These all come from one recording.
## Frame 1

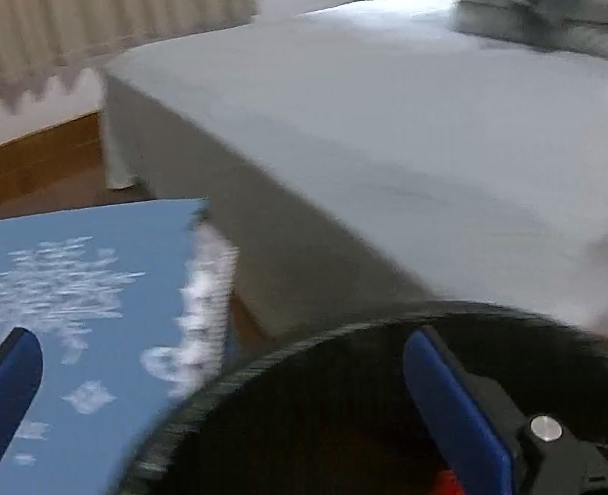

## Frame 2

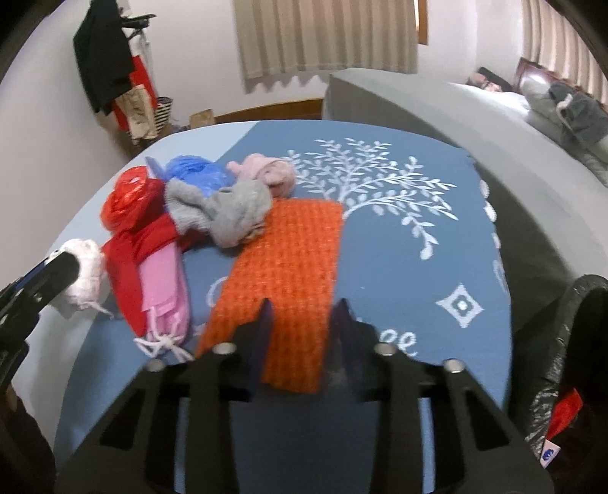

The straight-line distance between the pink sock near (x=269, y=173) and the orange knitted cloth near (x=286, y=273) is 8.4cm.
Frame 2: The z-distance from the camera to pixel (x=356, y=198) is 19.4cm.
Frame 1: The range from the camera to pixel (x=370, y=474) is 31.1cm.
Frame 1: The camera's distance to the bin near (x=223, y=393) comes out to 26.7cm.
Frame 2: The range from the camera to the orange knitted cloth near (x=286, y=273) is 13.4cm.
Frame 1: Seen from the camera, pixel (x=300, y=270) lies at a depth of 71.4cm.
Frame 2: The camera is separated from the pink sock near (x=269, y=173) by 17.2cm.
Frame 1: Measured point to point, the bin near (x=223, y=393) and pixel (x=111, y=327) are 13.3cm apart.
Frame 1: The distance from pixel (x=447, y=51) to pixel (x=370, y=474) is 114.9cm.
